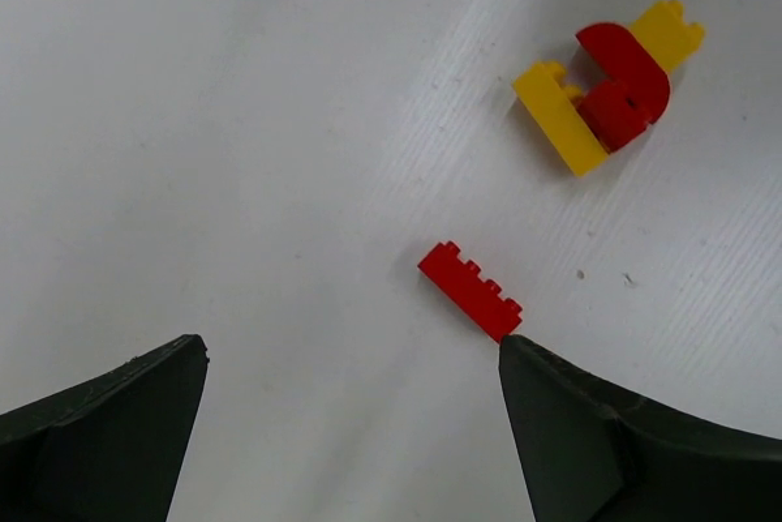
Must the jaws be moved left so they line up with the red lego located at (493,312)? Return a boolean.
false
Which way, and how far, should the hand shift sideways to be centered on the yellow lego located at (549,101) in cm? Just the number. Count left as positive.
-10.3
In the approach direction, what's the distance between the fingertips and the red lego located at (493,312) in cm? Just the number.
8.7
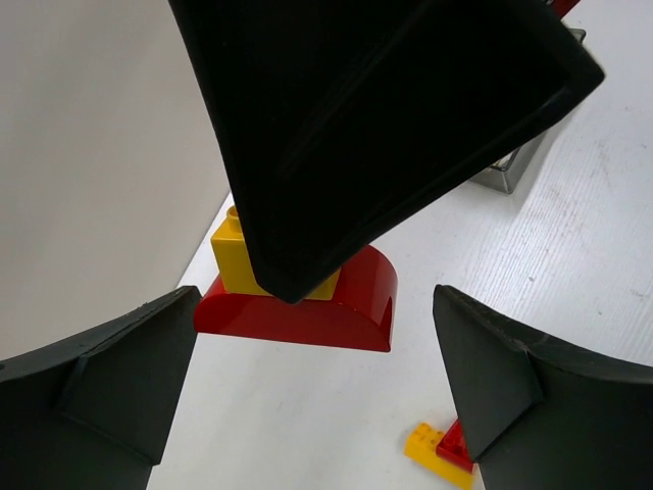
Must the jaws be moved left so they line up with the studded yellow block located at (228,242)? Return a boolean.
true
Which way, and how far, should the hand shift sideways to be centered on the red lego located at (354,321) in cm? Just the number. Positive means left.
-1.3
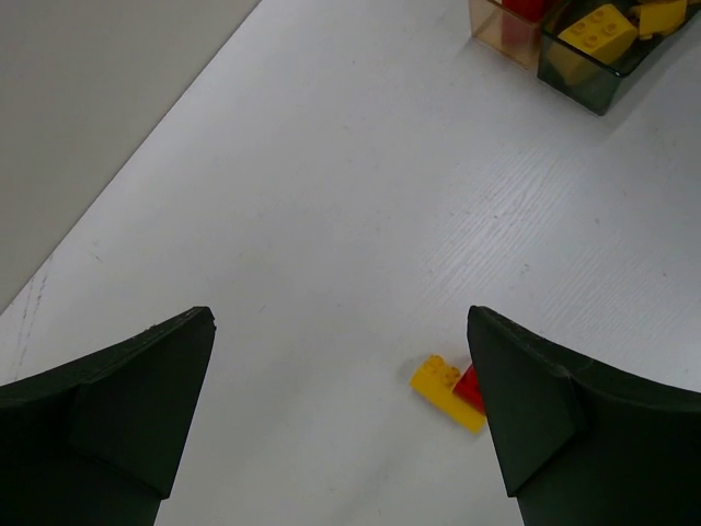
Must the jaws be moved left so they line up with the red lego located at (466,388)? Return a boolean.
false
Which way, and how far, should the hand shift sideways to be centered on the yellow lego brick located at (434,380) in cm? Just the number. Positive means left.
-7.0
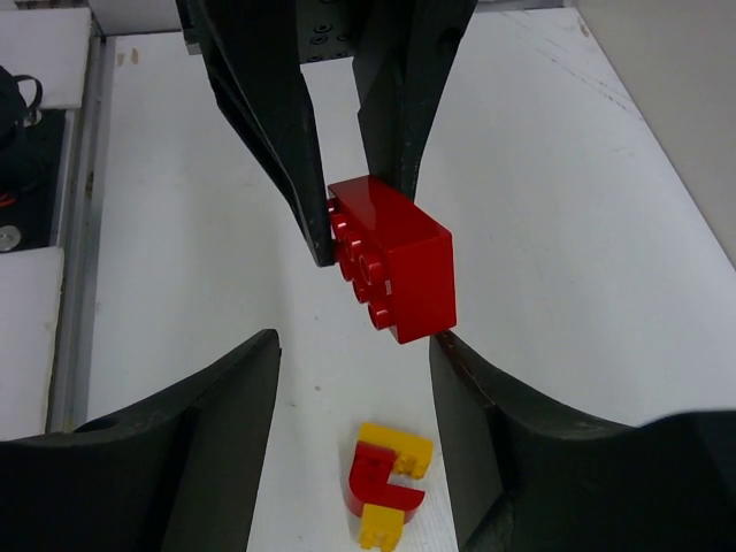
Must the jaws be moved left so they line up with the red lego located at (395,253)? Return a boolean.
false
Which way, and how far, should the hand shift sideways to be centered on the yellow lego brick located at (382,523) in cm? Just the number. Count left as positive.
-1.4
